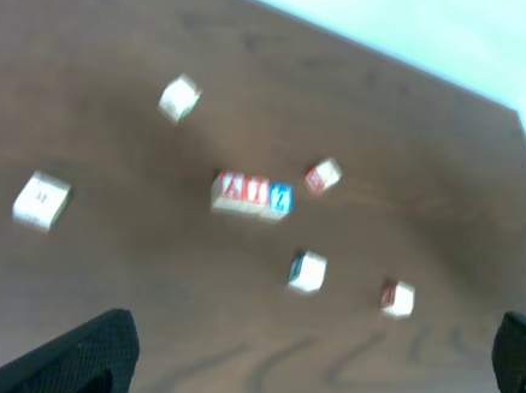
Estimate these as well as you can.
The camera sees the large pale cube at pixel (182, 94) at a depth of 0.455 m.
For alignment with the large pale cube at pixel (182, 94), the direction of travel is left.
